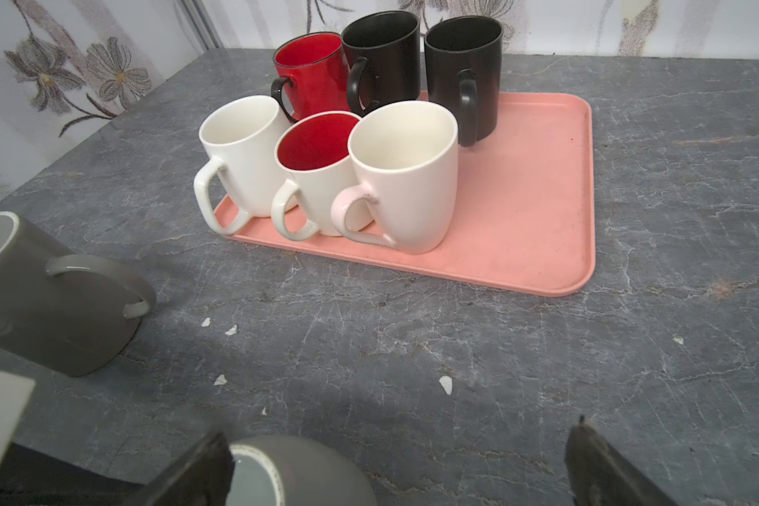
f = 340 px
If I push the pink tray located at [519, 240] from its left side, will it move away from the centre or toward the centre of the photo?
away from the centre

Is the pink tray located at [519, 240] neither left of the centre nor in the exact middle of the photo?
yes

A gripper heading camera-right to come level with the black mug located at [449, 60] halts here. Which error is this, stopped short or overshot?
stopped short

